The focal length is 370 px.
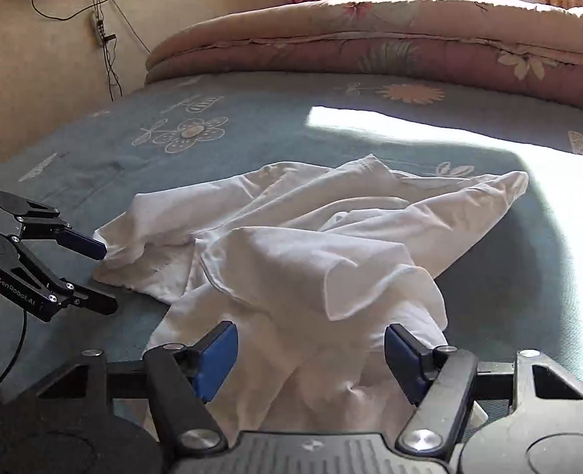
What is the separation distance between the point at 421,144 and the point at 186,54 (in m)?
1.109

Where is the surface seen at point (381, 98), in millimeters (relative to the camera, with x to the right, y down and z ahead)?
(187, -295, 751)

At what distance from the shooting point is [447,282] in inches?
12.70

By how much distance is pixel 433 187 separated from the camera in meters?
0.444

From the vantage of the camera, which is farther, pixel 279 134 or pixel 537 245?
pixel 279 134

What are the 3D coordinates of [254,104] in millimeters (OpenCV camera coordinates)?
(-87, -302, 828)

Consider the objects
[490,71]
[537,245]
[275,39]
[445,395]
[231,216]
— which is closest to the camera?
[445,395]

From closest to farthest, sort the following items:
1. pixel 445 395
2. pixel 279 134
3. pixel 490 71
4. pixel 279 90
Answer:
pixel 445 395, pixel 279 134, pixel 490 71, pixel 279 90

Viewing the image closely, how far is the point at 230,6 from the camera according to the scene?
7.558 ft

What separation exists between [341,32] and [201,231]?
0.780 m

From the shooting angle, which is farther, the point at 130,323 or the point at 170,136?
the point at 170,136

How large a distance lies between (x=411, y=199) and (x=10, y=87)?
1822 millimetres

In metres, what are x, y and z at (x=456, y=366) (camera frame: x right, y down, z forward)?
(0.039, 0.031, 0.081)

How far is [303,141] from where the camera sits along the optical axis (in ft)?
2.025

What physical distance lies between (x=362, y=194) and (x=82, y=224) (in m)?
0.419

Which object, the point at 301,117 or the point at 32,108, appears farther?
the point at 32,108

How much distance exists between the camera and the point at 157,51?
1405 mm

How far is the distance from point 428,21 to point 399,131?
421mm

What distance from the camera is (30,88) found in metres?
1.387

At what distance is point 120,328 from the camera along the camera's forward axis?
343 mm

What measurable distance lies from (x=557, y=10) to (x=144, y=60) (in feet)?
6.596

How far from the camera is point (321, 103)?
2.515ft

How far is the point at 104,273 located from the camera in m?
0.410
